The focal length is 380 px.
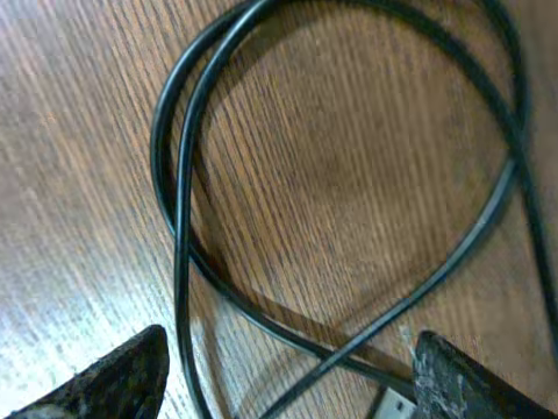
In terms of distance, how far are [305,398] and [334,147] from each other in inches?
3.01

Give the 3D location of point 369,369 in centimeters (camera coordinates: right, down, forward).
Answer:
(2.7, 4.8, 11.1)

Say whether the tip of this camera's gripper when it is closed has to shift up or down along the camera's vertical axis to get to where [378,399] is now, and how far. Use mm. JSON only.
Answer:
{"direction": "down", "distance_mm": 24}

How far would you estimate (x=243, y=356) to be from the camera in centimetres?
11.1

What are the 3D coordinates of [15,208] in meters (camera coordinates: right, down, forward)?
(-0.067, 0.000, 0.098)

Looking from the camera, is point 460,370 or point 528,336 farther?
point 528,336

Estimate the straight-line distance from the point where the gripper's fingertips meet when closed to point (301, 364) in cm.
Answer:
2.1

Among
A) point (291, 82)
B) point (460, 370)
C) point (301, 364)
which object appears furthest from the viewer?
point (301, 364)

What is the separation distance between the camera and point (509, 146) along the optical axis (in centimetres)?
9.5

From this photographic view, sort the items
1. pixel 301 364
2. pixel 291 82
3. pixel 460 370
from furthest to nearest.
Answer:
1. pixel 301 364
2. pixel 291 82
3. pixel 460 370

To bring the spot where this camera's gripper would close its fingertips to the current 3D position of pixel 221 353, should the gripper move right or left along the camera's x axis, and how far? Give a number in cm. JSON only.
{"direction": "left", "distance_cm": 2.0}

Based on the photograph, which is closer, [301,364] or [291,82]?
[291,82]

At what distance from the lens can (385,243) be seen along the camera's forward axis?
4.00 inches

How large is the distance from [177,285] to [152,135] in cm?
3.9

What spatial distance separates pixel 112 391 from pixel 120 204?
0.05 metres

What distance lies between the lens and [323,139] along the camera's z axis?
9.4 cm

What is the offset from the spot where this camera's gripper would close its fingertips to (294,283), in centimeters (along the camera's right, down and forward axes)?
(0.1, -1.4, 1.0)

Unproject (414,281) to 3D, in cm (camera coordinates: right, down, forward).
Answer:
(3.8, 2.0, 10.5)

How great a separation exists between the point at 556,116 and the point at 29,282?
5.72 inches

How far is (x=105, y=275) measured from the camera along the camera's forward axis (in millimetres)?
103

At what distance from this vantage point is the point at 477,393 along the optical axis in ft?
0.21

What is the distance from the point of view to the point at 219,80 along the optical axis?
0.09 metres

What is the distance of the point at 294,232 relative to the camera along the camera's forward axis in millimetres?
101

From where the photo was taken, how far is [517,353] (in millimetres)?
112

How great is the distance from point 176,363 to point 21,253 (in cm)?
5.1

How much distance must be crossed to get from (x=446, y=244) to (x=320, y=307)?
0.04 metres
